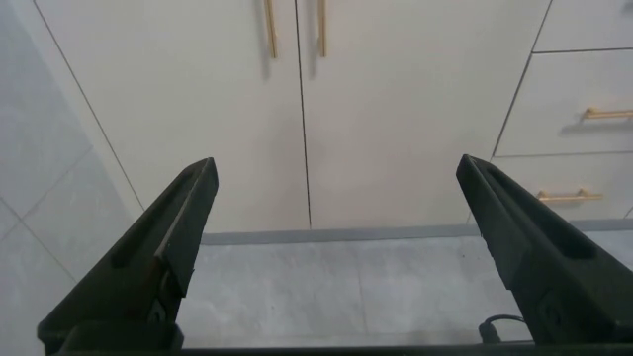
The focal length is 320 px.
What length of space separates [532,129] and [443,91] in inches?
8.87

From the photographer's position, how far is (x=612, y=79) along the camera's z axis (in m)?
0.607

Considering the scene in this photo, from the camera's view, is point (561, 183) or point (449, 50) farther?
point (561, 183)

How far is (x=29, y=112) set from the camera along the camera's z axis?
1.793ft

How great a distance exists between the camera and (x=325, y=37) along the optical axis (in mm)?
544

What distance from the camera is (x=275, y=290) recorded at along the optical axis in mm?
844

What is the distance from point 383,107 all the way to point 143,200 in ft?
1.952

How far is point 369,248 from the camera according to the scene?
937 mm

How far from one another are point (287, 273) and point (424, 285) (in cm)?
36.6

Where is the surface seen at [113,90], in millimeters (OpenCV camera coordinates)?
(-379, -171, 600)

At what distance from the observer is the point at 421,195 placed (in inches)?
30.74

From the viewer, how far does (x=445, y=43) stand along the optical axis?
560 mm

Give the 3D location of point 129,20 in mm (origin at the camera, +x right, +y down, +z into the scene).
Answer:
(-308, -267, 528)

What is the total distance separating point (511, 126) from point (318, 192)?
436 mm

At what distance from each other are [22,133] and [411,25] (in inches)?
26.81

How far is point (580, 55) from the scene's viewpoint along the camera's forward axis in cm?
57.8

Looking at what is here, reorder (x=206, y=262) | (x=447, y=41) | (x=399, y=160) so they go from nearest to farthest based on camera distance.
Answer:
(x=447, y=41), (x=399, y=160), (x=206, y=262)

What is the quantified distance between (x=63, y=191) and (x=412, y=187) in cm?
73.0

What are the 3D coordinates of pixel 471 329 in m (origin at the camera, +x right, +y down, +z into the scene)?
(0.367, 0.349, 0.750)

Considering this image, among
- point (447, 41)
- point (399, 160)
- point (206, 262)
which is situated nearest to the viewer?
point (447, 41)

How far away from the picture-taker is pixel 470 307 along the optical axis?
792 mm

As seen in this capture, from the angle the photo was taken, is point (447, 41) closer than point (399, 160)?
Yes

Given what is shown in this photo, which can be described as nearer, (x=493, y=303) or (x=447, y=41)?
(x=447, y=41)
